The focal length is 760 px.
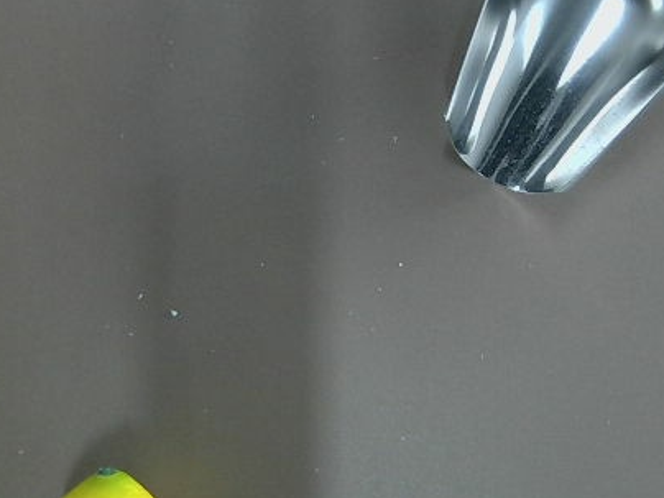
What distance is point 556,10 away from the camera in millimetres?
346

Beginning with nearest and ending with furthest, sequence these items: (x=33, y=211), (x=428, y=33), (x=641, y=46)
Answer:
(x=641, y=46), (x=428, y=33), (x=33, y=211)

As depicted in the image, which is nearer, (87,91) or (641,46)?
(641,46)

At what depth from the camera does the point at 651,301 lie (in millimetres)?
375

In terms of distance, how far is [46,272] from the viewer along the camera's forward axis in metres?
0.41

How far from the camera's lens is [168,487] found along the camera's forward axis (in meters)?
0.41

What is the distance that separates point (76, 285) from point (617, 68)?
291mm

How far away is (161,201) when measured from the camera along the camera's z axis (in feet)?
1.31

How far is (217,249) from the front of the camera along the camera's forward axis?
0.40 metres

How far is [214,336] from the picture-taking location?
399 mm

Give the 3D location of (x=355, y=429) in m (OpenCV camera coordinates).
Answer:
(0.012, 0.092, 0.395)

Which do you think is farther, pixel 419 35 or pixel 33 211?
pixel 33 211

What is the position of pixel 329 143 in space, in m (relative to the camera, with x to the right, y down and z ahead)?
(-0.001, -0.054, 0.387)

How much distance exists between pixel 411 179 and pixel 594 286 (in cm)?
10.6

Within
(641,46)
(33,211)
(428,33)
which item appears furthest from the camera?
(33,211)

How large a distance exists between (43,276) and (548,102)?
271mm

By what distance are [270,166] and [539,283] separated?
0.490 ft

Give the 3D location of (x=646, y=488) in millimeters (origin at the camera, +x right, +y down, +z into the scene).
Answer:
(157, 120, 382)

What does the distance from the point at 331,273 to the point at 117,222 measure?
11.4cm

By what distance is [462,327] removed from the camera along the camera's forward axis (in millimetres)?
386

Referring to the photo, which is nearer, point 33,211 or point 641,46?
point 641,46

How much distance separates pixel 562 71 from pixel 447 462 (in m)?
0.20

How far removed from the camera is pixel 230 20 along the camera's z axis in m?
0.39
